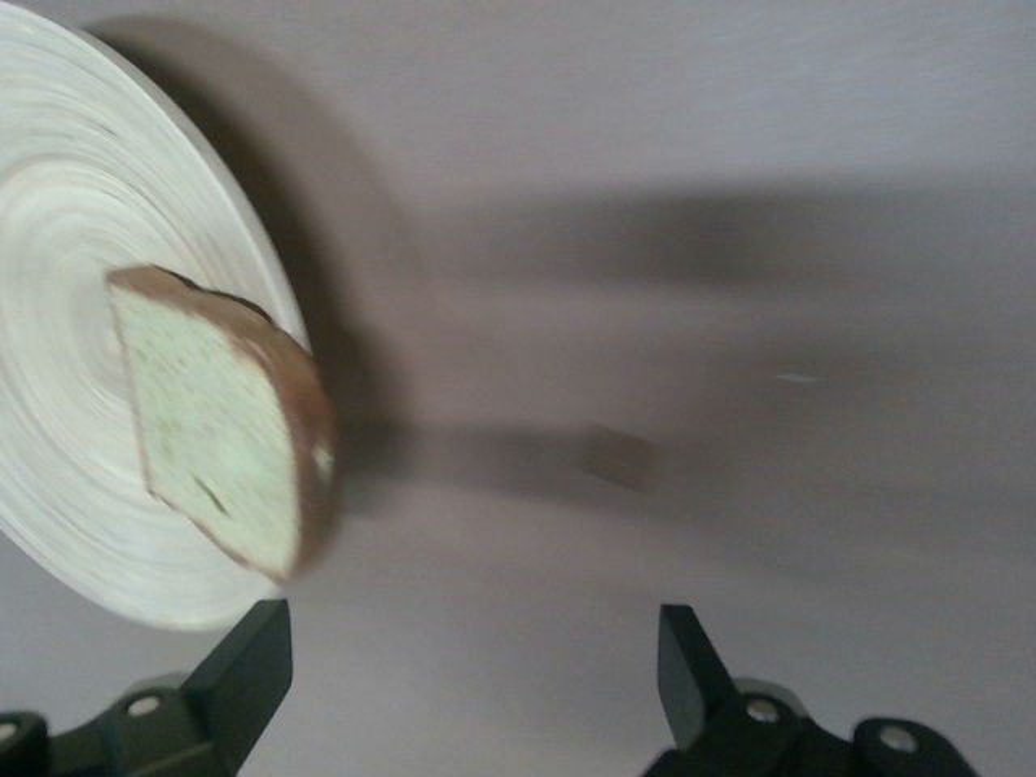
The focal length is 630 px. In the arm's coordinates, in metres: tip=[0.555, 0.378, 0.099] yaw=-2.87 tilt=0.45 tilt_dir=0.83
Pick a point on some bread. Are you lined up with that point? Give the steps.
Bread: at (232, 405)
Spot straight below the gripper: (590, 455)
Error right in the image ≈ -0.129 m
Error up in the image ≈ 0.025 m
Image right, in the arm's axes = (cos(yaw), sin(yaw)) = (cos(-2.87), sin(-2.87)) = (-0.963, -0.268)
Image up, in the arm's axes = (-sin(yaw), cos(yaw)) = (0.268, -0.963)
Move = error right × image right + error up × image up = -0.129 × (-0.963, -0.268) + 0.025 × (0.268, -0.963) = (0.131, 0.010) m
New position = tip + move = (0.555, 0.378) + (0.131, 0.010) = (0.686, 0.388) m
Distance to move = √(0.131² + 0.010²) = 0.131 m
Lined up (within 0.02 m)? 0.131 ≥ 0.02, so no
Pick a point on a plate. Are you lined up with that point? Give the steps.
Plate: at (114, 182)
Spot straight below the gripper: (590, 455)
Error right in the image ≈ -0.214 m
Error up in the image ≈ 0.106 m
Image right, in the arm's axes = (cos(yaw), sin(yaw)) = (cos(-2.87), sin(-2.87)) = (-0.963, -0.268)
Image up, in the arm's axes = (-sin(yaw), cos(yaw)) = (0.268, -0.963)
Move = error right × image right + error up × image up = -0.214 × (-0.963, -0.268) + 0.106 × (0.268, -0.963) = (0.234, -0.045) m
New position = tip + move = (0.555, 0.378) + (0.234, -0.045) = (0.789, 0.333) m
Distance to move = √(0.234² + (-0.045)²) = 0.238 m
Lined up (within 0.02 m)? 0.238 ≥ 0.02, so no
